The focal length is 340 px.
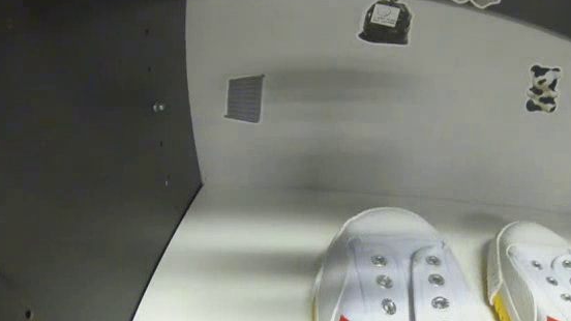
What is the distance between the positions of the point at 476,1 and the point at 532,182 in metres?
0.201

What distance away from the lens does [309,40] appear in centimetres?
23.3

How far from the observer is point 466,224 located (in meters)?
0.244

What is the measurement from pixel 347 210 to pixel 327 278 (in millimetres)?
104

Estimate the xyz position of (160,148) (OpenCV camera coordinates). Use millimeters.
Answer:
(-90, -14, 230)

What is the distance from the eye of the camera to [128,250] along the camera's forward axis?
0.605 feet

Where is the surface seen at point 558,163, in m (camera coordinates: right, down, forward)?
(0.255, -0.014, 0.240)

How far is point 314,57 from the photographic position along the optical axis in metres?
0.239

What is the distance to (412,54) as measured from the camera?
0.226 m

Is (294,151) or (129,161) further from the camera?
(294,151)

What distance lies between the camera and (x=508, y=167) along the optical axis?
25.3 centimetres

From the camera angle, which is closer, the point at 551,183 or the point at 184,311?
the point at 184,311

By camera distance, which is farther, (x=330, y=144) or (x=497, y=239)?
(x=330, y=144)

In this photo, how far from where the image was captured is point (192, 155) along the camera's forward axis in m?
0.284

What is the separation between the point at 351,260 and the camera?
17.4cm

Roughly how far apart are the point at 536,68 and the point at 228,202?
0.291 m

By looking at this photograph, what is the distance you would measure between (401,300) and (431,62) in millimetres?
193

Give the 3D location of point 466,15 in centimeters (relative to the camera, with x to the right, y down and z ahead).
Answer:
(12.2, -13.4, 20.1)

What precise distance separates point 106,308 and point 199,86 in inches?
7.61

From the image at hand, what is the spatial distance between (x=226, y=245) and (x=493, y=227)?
0.735ft

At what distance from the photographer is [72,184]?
5.45 inches
